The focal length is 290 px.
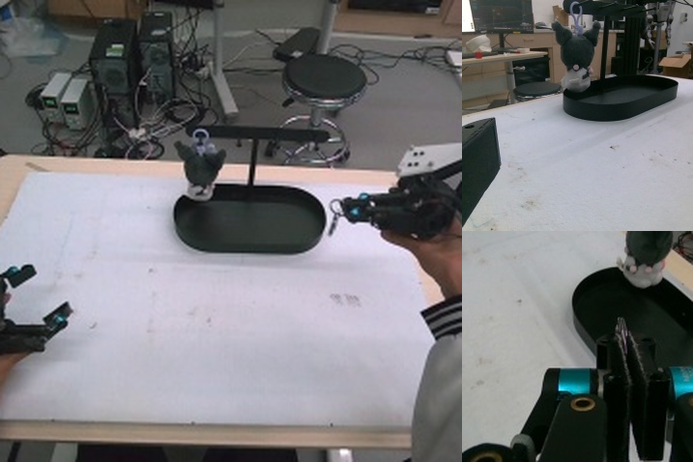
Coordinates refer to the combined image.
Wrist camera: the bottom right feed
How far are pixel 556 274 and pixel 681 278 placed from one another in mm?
217

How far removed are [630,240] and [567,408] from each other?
333 millimetres

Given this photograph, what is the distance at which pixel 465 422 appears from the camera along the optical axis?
0.328 m

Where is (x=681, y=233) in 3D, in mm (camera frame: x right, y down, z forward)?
(640, -697, 1750)

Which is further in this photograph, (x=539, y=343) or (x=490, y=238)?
(x=490, y=238)

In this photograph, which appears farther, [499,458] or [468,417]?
[468,417]

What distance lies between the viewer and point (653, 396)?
7.8 centimetres

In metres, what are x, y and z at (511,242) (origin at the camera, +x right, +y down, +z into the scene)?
(-0.122, -0.192, 0.543)

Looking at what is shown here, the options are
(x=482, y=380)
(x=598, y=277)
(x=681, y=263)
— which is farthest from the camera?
(x=681, y=263)

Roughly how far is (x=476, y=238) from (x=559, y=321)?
10.59 inches

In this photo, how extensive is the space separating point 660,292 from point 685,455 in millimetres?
394

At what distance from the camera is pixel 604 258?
510 mm

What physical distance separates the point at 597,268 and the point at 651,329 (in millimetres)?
159

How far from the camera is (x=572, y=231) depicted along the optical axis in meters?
0.563

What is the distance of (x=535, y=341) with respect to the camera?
1.299 ft

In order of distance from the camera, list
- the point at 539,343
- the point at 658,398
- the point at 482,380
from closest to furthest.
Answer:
the point at 658,398 → the point at 482,380 → the point at 539,343

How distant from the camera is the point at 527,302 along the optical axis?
442 mm

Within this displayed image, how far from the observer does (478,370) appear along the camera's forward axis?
1.215ft

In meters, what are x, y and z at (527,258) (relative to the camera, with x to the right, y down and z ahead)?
(-0.087, -0.153, 0.512)

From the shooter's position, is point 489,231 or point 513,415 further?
point 489,231

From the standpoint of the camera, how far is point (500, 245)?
1.763 ft

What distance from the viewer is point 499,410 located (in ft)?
1.102

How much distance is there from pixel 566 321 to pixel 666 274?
0.650ft
